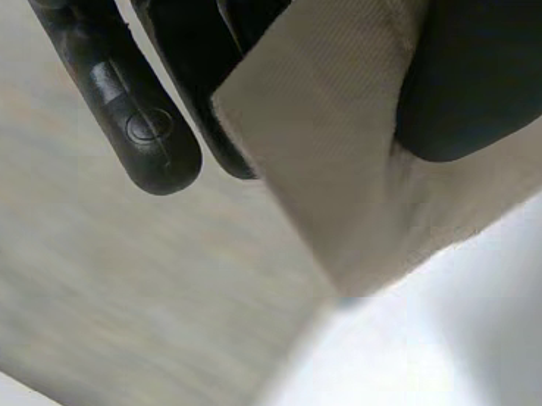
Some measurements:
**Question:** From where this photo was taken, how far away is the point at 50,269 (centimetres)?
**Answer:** 69 cm.

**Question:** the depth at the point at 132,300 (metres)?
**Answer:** 0.71 m.

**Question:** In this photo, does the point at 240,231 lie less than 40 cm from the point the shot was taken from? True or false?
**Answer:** False.

